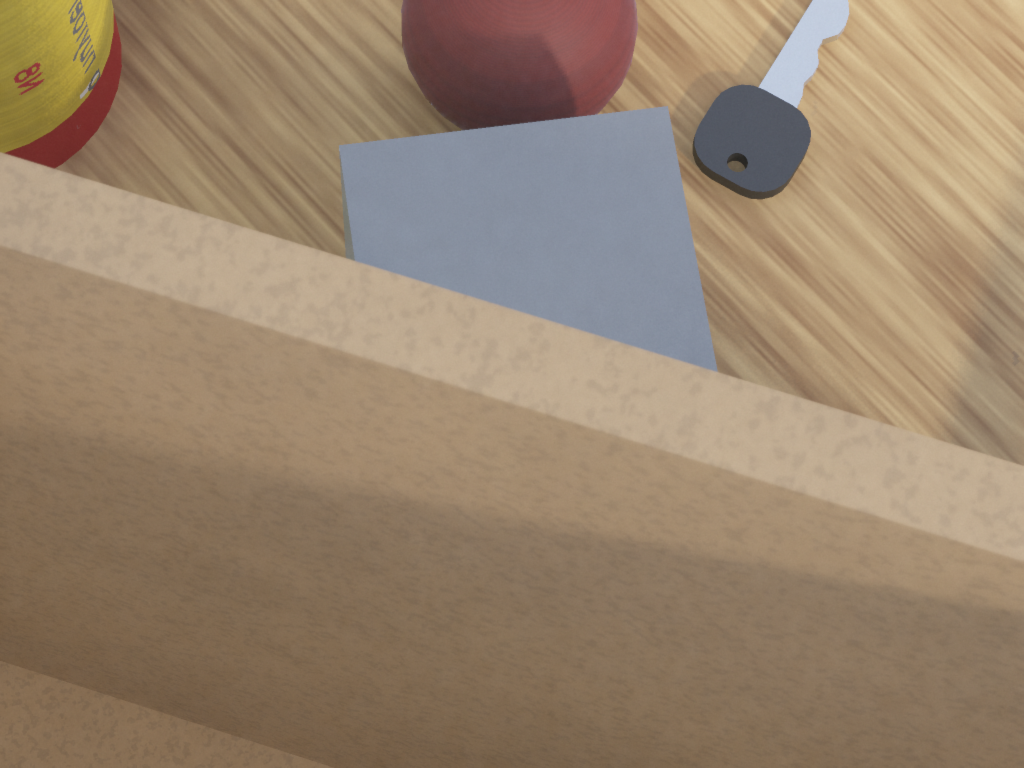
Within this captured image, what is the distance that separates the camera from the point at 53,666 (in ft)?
1.39

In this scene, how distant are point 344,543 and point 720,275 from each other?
0.632 ft

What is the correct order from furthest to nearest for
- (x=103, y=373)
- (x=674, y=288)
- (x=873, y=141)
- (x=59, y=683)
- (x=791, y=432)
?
(x=873, y=141), (x=59, y=683), (x=674, y=288), (x=103, y=373), (x=791, y=432)

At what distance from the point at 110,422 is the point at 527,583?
50 millimetres

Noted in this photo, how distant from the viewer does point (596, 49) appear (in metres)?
0.44

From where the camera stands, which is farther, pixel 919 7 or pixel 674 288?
pixel 919 7

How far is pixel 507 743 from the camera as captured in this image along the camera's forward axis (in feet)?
1.20

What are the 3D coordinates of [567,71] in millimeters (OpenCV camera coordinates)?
(10, -56, 443)

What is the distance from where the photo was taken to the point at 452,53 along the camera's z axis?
443 mm

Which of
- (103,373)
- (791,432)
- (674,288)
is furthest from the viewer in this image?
(674,288)

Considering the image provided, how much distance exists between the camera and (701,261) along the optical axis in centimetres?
47.0

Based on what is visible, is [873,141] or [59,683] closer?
[59,683]

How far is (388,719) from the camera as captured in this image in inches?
14.88

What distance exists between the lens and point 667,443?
0.23m

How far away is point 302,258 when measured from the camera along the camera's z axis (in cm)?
23.0

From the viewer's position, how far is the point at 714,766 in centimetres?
33.9

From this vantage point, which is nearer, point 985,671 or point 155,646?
point 985,671

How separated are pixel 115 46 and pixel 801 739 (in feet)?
0.73

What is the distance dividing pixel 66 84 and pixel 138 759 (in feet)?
0.40

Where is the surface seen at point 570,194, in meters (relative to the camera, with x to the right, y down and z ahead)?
(0.010, -0.032, 0.412)

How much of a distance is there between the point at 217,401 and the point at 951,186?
0.26m

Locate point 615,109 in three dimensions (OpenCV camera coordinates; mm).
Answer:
(20, -53, 480)

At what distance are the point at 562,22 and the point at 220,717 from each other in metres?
0.14
